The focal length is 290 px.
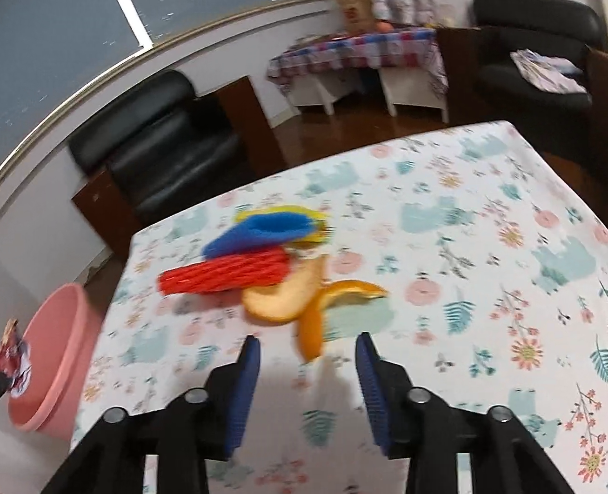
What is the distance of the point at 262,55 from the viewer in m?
1.789

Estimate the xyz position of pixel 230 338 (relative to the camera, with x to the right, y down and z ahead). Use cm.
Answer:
(-5.5, 6.7, 20.1)

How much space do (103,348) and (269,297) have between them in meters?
0.206

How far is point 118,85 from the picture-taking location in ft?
4.058

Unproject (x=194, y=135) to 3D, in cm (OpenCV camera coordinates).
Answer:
(-59.8, -62.1, 140.8)

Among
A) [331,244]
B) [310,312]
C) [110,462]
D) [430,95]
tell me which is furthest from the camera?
[430,95]

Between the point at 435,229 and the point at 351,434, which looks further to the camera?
the point at 435,229

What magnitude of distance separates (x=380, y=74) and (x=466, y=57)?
580 mm

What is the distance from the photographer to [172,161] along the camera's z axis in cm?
121.9

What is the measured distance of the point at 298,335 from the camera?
0.176 meters

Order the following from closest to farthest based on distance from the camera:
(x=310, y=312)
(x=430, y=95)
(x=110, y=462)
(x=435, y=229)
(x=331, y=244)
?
(x=110, y=462)
(x=310, y=312)
(x=435, y=229)
(x=331, y=244)
(x=430, y=95)

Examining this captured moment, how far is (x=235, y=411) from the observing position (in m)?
0.074

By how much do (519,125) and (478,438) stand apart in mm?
1379

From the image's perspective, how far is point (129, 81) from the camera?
4.165 ft

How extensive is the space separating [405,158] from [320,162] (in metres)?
0.095

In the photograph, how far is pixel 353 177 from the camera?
286mm

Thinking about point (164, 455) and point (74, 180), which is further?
point (74, 180)

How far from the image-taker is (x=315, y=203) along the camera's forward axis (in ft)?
0.921

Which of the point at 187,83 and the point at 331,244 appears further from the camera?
the point at 187,83

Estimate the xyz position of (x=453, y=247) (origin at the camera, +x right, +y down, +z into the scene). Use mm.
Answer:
(108, -1, 187)

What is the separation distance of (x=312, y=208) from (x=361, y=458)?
0.218m

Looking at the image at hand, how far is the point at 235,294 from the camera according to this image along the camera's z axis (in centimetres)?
23.2

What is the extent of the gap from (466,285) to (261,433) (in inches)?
6.19
